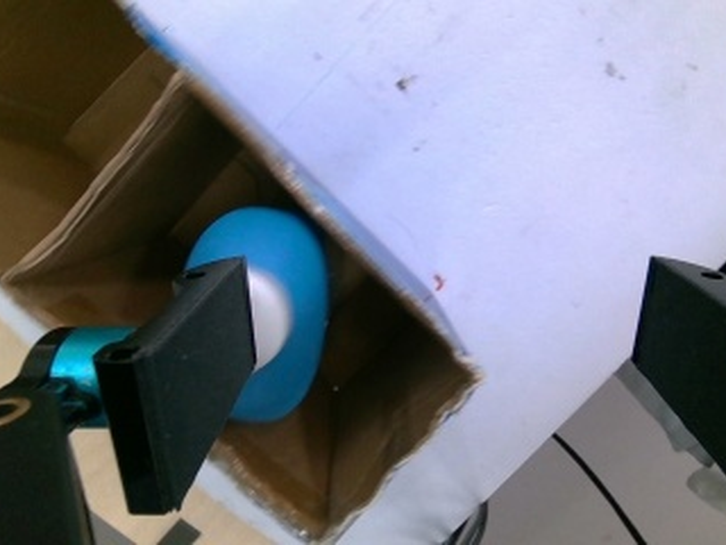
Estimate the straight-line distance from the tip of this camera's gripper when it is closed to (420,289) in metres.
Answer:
0.237

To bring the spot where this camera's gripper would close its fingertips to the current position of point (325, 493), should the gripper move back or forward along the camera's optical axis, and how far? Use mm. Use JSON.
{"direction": "forward", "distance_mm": 112}

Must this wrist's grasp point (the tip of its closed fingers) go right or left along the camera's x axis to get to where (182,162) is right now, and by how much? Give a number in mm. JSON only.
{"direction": "left", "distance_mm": 101}

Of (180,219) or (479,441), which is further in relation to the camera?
(479,441)

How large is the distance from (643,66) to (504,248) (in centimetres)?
15.7

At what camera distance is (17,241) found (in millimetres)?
205

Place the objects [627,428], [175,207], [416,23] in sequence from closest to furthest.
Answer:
[175,207] → [416,23] → [627,428]

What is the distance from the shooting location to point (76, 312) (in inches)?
7.64

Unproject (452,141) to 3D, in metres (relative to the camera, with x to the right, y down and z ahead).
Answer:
(0.062, -0.089, 0.333)

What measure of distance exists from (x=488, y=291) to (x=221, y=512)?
0.257 metres

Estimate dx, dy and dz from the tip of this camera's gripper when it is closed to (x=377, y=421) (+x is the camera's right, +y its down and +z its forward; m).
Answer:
(-0.011, 0.066, 0.132)

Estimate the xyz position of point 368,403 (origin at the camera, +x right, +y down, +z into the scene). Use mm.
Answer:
(4, 74, 278)

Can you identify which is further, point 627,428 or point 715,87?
point 627,428

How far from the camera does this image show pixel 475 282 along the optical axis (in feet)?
1.139

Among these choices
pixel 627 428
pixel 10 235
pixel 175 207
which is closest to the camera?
pixel 10 235

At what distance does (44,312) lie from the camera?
181 mm

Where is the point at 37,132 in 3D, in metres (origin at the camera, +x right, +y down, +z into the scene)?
(-0.190, -0.082, 0.303)

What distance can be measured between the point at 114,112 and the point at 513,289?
29.4 cm

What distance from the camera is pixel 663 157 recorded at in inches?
13.13

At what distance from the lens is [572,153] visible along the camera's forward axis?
1.094 feet

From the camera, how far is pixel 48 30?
25.6 centimetres

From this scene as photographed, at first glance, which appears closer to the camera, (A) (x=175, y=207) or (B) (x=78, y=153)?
(A) (x=175, y=207)

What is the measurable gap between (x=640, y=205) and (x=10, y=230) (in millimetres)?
366

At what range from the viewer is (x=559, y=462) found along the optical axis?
105.6 centimetres

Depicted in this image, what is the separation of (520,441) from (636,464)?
827 millimetres

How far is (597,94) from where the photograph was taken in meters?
0.328

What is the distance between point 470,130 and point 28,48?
0.822 feet
